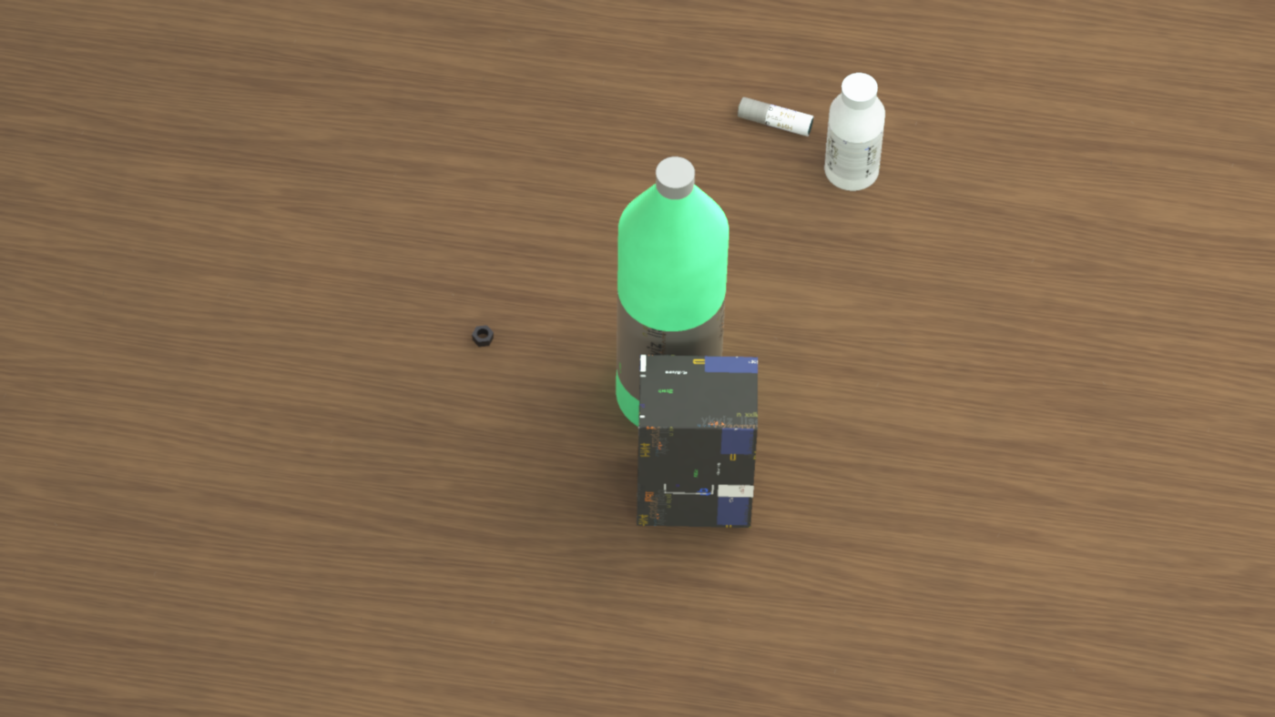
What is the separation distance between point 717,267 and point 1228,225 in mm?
544

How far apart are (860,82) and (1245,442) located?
447mm

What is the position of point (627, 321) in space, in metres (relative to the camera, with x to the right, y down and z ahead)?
(-0.008, -0.030, 3.157)

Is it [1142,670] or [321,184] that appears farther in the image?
[321,184]

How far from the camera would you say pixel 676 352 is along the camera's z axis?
3.163 metres

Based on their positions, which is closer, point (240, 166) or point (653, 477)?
point (653, 477)

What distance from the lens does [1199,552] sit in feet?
10.528

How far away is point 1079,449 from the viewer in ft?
10.706

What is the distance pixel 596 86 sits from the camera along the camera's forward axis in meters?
3.469

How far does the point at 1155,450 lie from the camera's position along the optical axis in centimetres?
326.3

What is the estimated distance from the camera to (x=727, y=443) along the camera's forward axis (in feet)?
10.199

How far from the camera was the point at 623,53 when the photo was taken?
3.491 meters

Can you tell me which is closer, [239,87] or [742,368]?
[742,368]

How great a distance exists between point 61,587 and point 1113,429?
0.884 meters

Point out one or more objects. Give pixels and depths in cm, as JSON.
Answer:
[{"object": "battery", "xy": [775, 116], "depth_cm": 343.3}, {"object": "bottle", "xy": [668, 277], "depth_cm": 307.4}]

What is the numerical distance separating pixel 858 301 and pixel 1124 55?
36.6cm

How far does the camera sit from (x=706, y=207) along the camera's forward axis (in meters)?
3.067

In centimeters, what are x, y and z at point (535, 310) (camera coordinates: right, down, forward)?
(-8.8, -4.1, 333.5)
